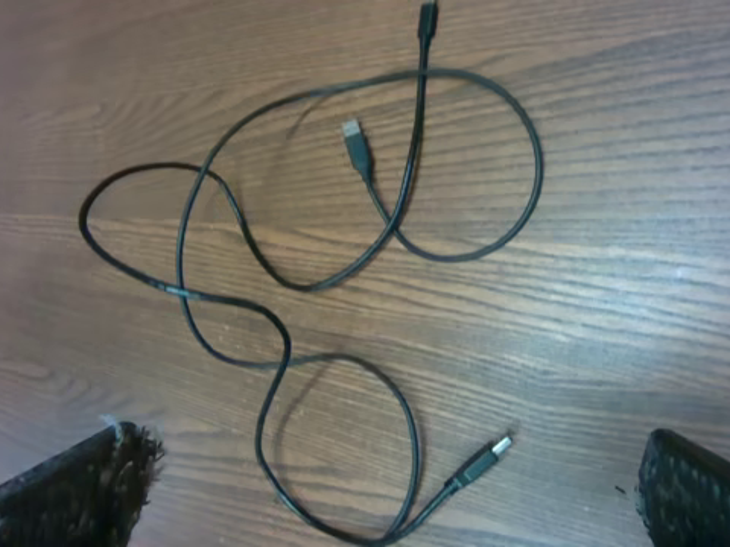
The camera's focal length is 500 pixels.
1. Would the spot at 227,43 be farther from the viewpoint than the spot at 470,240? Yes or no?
yes
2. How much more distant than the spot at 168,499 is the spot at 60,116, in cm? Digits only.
16.1
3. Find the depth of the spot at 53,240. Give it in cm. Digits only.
56.1
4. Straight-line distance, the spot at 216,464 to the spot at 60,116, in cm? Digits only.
44.2
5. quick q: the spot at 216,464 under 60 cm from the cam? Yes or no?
yes
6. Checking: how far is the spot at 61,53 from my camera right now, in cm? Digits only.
59.9
